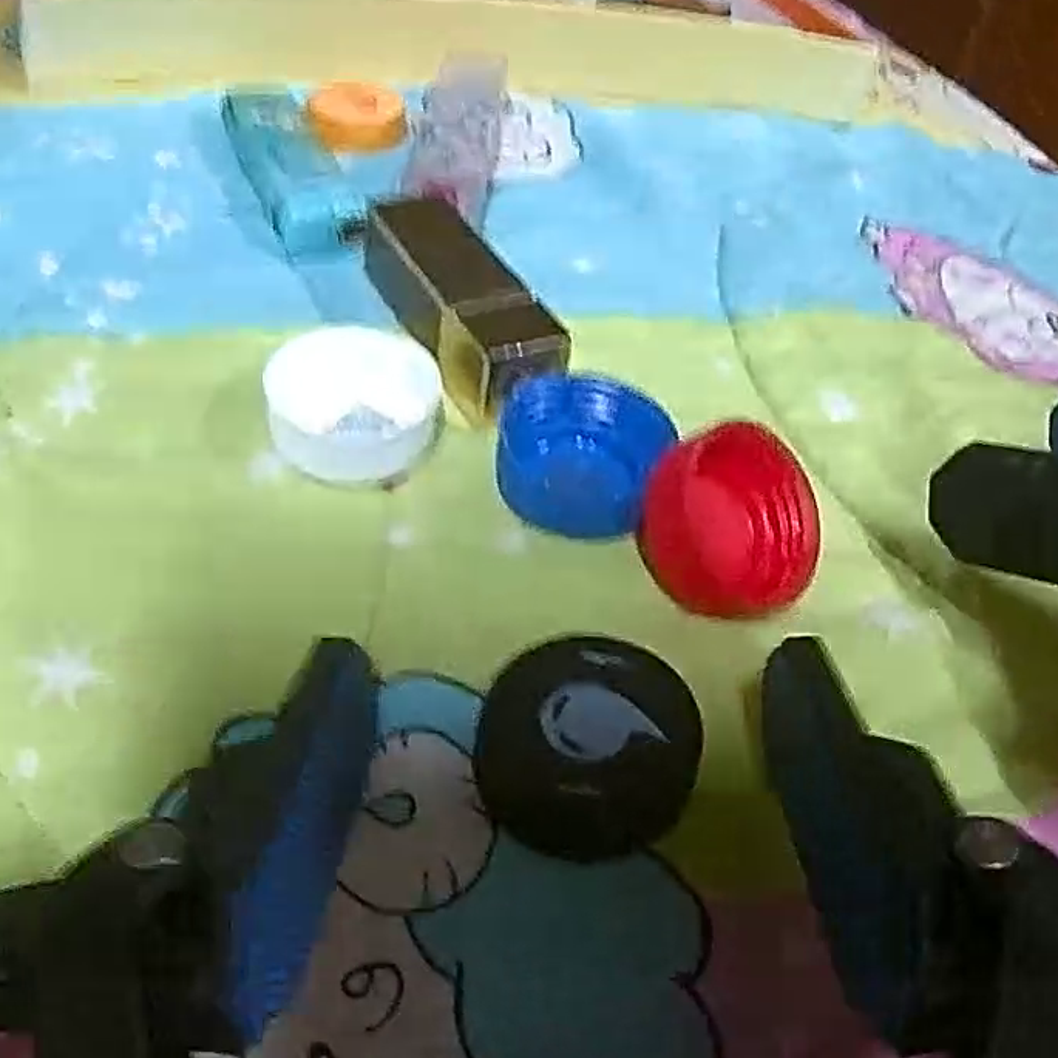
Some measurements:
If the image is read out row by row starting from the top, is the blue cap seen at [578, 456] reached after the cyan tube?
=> yes
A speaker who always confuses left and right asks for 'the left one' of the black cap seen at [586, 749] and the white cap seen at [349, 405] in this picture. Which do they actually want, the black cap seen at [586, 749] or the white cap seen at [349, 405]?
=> the black cap
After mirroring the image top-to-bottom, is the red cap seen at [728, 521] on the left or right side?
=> right
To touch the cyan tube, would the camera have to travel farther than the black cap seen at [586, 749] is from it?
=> yes
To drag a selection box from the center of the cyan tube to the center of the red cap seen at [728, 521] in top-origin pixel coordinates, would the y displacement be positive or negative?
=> positive
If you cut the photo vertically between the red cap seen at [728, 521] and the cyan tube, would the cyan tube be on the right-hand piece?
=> no
